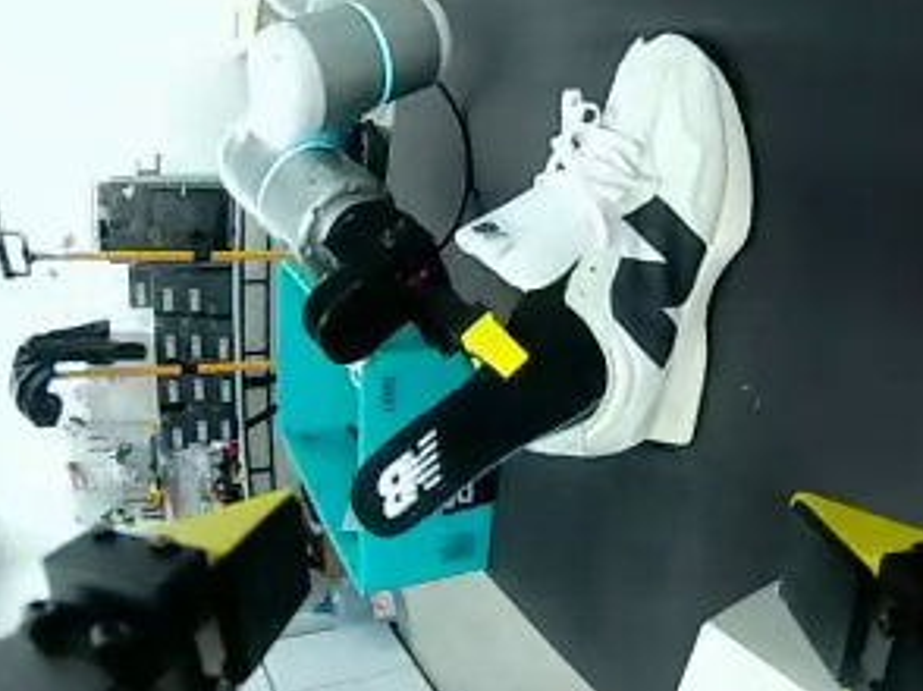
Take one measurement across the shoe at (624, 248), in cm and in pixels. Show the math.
Actual span ≈ 25.1 cm
Endpoints: (569, 93), (691, 436)
Span in pixels = √((691 − 569)² + (436 − 93)²) = 364 px
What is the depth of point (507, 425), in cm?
40.3
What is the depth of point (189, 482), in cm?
310.8
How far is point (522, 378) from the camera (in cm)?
41.7
